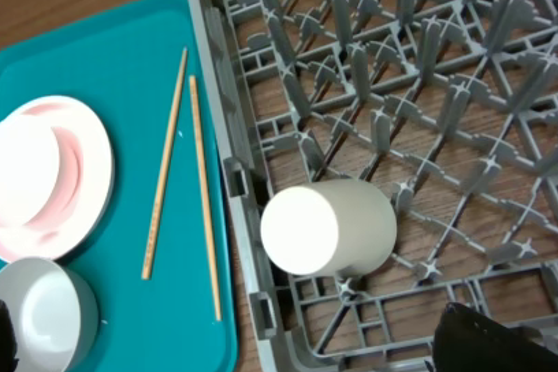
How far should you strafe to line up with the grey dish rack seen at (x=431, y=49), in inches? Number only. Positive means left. -6.1
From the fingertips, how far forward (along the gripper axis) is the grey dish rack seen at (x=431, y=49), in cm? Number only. 26.6
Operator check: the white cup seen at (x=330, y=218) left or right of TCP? right
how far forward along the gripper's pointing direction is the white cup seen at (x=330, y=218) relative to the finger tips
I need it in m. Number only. 0.161
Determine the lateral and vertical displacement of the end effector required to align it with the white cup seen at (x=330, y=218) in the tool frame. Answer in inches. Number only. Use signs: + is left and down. (-2.6, 2.8)
